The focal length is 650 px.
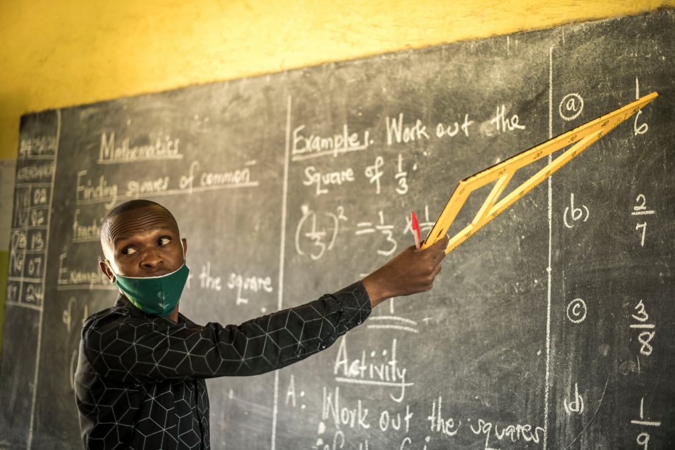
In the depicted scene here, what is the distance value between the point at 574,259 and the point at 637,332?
0.96 feet

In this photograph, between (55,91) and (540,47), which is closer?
(540,47)

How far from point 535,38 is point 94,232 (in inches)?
97.2

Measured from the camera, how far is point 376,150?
2.61m

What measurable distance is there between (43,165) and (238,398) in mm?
1961

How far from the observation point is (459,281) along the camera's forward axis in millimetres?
2354

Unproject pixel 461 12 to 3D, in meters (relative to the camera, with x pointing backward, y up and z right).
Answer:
(-2.49, 0.81, 0.47)

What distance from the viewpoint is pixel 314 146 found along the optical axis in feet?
9.18

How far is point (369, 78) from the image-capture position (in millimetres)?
2668

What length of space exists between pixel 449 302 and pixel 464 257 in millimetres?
174

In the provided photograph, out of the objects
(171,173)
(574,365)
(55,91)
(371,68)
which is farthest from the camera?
(55,91)

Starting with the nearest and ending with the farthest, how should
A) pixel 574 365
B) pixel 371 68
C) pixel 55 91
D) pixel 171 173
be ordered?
1. pixel 574 365
2. pixel 371 68
3. pixel 171 173
4. pixel 55 91

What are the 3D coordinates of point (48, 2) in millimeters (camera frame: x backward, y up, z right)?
(-4035, 1378, -1793)

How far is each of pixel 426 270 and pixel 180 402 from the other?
67cm

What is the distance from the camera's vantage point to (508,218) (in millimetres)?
2266

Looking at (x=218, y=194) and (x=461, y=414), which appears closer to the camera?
(x=461, y=414)

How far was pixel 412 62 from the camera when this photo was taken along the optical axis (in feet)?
8.41

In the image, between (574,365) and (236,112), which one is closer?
(574,365)

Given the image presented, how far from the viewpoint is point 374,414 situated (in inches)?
97.5

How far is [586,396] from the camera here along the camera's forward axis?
6.71 feet

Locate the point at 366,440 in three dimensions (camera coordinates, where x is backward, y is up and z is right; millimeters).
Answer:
(-2482, -823, 112)

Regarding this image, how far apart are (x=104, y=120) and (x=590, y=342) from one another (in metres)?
2.77

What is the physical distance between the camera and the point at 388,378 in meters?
2.47
